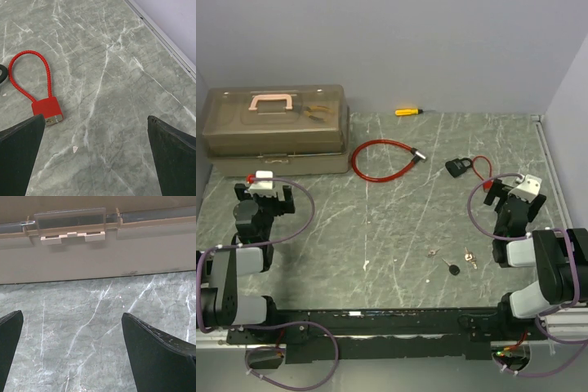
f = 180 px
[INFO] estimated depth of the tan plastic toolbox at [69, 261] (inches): 9
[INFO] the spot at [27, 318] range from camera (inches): 10
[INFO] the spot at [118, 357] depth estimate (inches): 9
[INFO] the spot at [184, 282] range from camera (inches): 11
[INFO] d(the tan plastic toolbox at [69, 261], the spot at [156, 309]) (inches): 5
